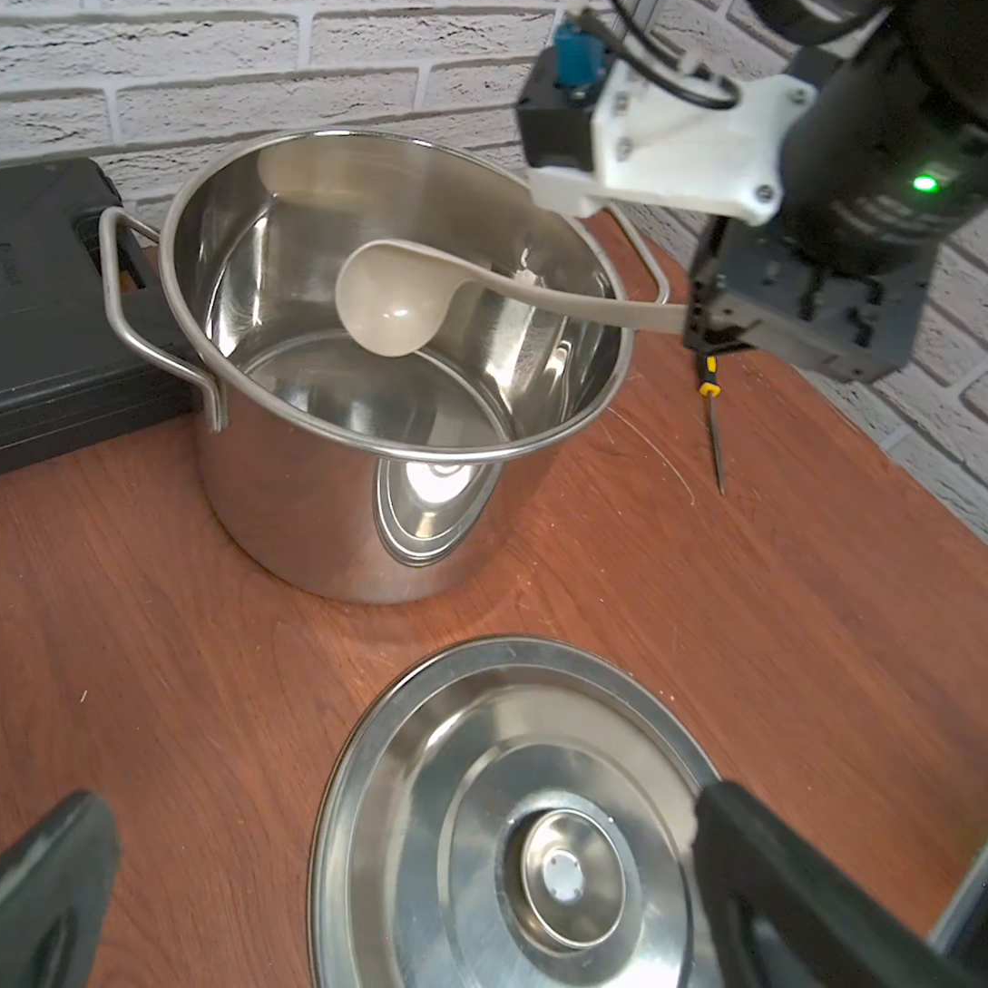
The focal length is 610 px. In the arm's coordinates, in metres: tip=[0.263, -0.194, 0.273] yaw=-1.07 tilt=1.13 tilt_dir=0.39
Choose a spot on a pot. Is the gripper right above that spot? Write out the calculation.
Pot: at (370, 464)
Spot straight below the gripper: (287, 907)
Gap right in the image ~ 0.011 m
Gap up in the image ~ 0.150 m
Image right, in the arm's axes = (cos(yaw), sin(yaw)) = (cos(-1.07), sin(-1.07)) = (0.480, -0.877)
Image up, in the arm's axes = (-sin(yaw), cos(yaw)) = (0.877, 0.480)
Move = gap right * image right + gap up * image up = 0.011 * (0.480, -0.877) + 0.150 * (0.877, 0.480) = (0.137, 0.062) m
Goal = tip + move = (0.263, -0.194) + (0.137, 0.062) = (0.400, -0.132) m
Length of the move = sqrt(0.137**2 + 0.062**2) = 0.150 m
Lined up (within 0.02 m)? 0.150 >= 0.02, so no
